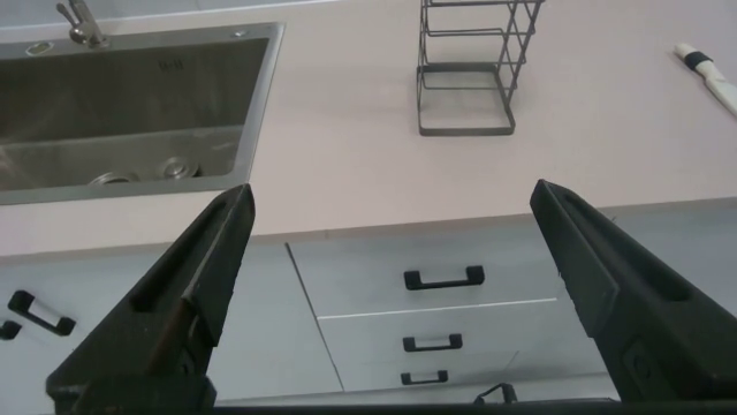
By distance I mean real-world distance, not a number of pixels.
Pixel 198,105 and pixel 451,148 are 51.7 centimetres apart.
From where the picture was taken, pixel 425,153 is about 41.6 centimetres away.
Of pixel 437,363 and pixel 381,316, the more distant from the viewpoint is pixel 437,363.
The distance separating pixel 437,363 and pixel 381,316 is roughly 28.1 centimetres.
Looking at pixel 198,105 and pixel 540,78, the one further back is pixel 198,105.
The z-distance from the camera to pixel 451,148 is 42.1 centimetres.
The depth of pixel 151,122 is 72.3 centimetres.
